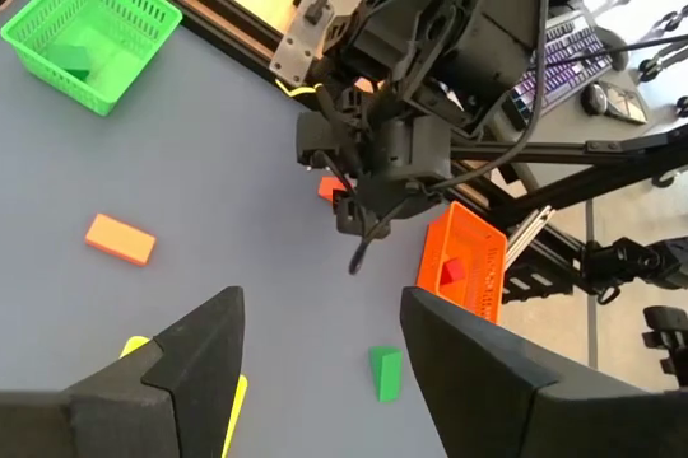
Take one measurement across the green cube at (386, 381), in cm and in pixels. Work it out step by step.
Actual size: about 6.6 cm
Opposite edges: (386, 346), (386, 401)
Size in pixels = 401 - 346 = 55 px
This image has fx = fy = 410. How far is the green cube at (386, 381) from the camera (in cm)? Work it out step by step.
Depth = focal length * actual size / size in pixels = 410 * 6.6 / 55 = 49.2 cm
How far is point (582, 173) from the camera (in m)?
0.562
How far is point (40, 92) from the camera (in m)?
0.434
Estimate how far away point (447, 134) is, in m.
0.317
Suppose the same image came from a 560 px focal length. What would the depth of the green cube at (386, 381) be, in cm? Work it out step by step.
Depth = focal length * actual size / size in pixels = 560 * 6.6 / 55 = 67.2 cm
